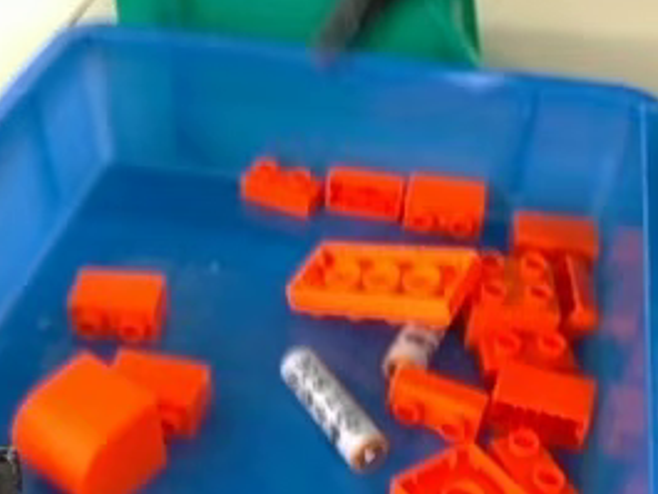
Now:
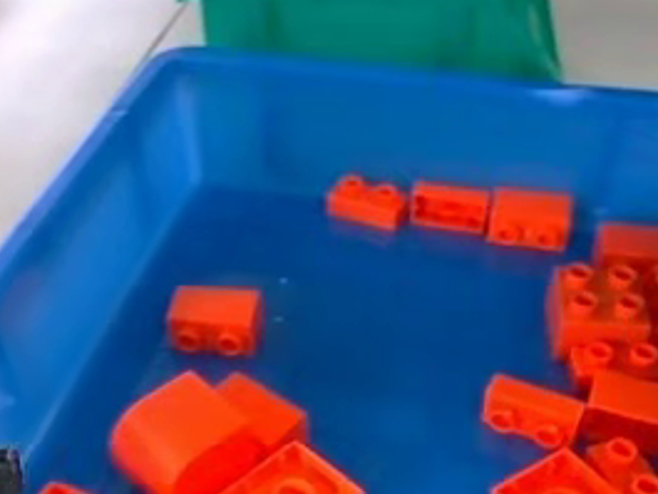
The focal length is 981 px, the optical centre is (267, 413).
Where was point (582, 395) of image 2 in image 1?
[487, 387]
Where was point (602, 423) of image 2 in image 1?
[507, 415]
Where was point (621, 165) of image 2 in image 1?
[536, 153]
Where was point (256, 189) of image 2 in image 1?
[169, 171]
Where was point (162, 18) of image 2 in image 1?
out of view
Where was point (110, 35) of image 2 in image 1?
[28, 10]
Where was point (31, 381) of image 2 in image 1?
out of view
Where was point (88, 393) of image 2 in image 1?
out of view
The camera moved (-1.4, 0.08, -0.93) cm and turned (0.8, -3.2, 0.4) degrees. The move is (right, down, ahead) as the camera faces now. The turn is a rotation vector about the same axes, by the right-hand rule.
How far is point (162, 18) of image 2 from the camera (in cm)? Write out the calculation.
Same point in image 1: out of view, so can't triangulate
Estimated depth ≈ 56.6 cm
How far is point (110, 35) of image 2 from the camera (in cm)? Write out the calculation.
Same point in image 1: (28, 10)
Lens distortion: too large to triangulate
Estimated depth ≈ 55.5 cm
